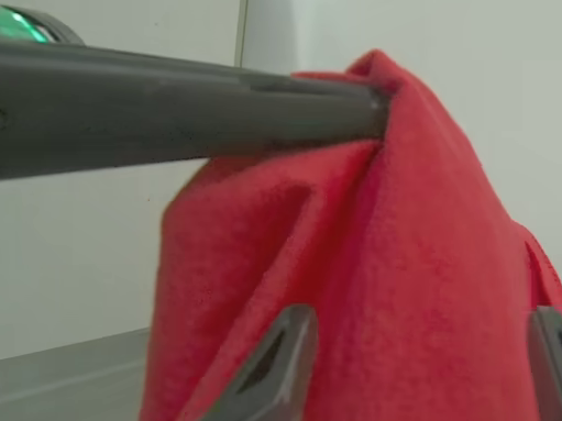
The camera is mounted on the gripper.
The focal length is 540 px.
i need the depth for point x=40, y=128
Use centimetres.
10.7 centimetres.
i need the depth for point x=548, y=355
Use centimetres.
8.3 centimetres.
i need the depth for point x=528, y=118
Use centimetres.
63.9 centimetres.
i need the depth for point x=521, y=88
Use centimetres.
64.8 centimetres.
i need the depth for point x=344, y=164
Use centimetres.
11.7 centimetres.
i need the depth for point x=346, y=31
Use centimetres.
94.0 centimetres.
